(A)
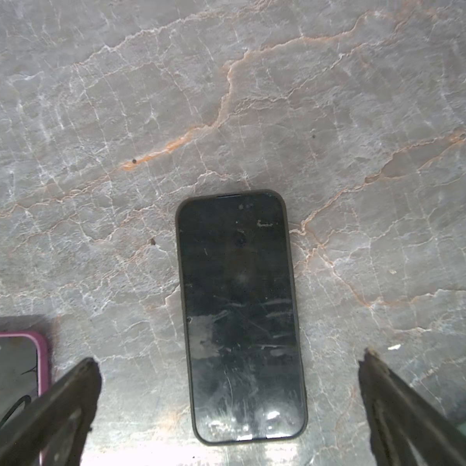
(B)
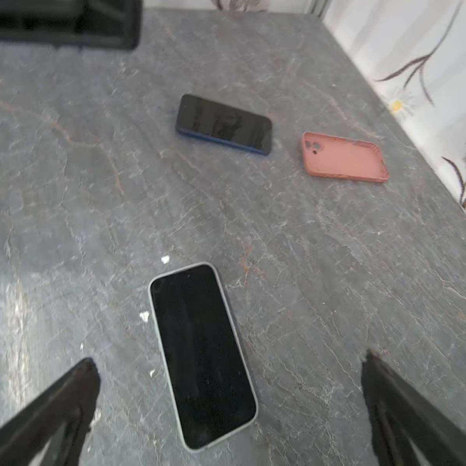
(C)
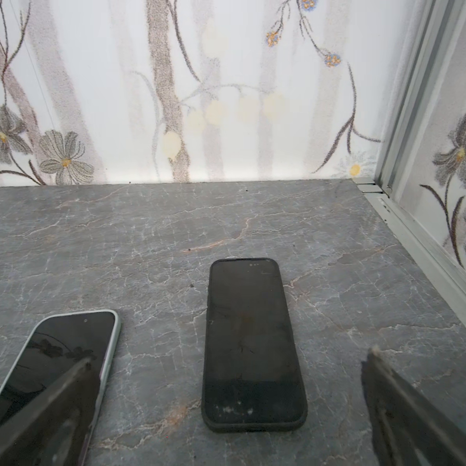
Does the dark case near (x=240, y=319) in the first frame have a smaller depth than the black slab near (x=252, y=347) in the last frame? Yes
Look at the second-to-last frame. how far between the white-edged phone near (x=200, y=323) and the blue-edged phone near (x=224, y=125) Approximately 26.9 centimeters
